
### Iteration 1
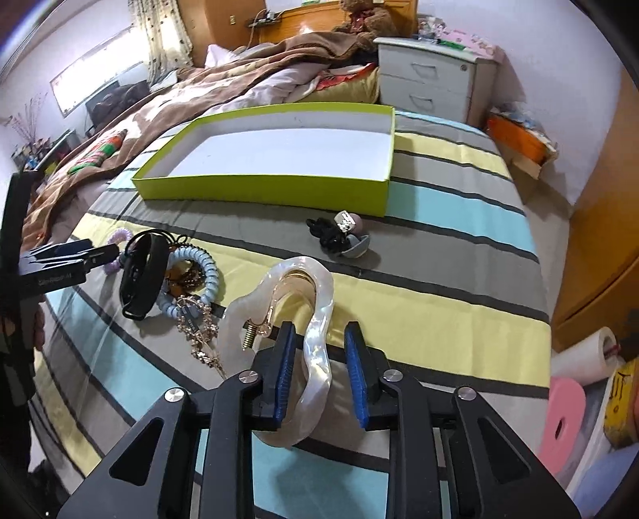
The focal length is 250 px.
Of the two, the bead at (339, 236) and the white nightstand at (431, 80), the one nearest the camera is the bead.

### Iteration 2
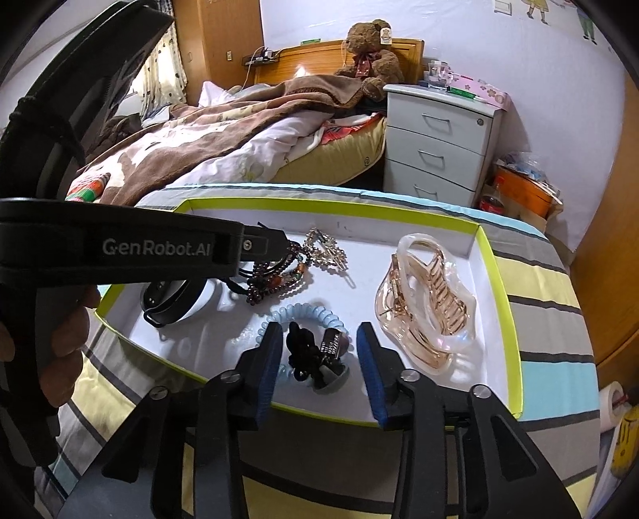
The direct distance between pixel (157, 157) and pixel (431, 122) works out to 878mm.
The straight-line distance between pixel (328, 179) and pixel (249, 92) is 1171mm.
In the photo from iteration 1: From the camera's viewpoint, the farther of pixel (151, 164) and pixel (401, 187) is pixel (151, 164).
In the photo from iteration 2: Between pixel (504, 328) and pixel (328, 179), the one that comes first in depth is pixel (504, 328).
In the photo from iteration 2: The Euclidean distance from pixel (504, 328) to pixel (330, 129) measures 836mm.
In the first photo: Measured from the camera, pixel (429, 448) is 43mm away.
